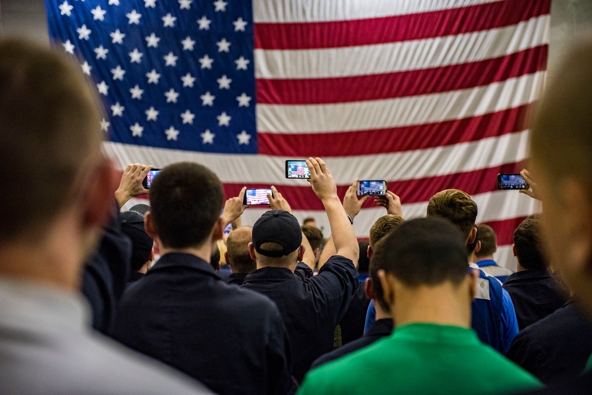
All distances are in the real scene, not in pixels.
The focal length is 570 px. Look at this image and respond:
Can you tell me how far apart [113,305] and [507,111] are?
20.9ft

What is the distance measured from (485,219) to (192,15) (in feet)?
14.4

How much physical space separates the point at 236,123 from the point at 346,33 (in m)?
1.76

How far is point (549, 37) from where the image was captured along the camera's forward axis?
7.31m

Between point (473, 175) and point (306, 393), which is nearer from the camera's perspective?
point (306, 393)

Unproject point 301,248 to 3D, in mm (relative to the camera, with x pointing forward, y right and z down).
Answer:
(2572, 26, 230)

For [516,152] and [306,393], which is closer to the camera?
[306,393]

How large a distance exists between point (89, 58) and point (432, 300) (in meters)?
6.87

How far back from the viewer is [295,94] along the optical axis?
23.5 ft

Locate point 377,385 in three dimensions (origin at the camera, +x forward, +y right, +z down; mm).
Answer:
(1097, 157, 364)

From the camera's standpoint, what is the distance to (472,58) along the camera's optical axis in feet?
22.1

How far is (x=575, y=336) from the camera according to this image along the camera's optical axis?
6.35 ft

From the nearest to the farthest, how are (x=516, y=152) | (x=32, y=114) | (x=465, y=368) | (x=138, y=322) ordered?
(x=32, y=114) < (x=465, y=368) < (x=138, y=322) < (x=516, y=152)

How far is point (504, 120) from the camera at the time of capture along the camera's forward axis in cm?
665

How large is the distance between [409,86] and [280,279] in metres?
5.17

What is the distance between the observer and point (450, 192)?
2613 millimetres

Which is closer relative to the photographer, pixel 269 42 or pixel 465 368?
pixel 465 368

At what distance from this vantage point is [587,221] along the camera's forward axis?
1.86ft

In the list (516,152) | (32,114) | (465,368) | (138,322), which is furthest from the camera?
(516,152)

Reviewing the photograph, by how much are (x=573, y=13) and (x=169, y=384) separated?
807 centimetres

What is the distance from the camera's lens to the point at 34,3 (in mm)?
7824

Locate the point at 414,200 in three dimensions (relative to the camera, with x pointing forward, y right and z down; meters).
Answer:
(6.93, 1.44, 0.03)

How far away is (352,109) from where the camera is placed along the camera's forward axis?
7.07 m
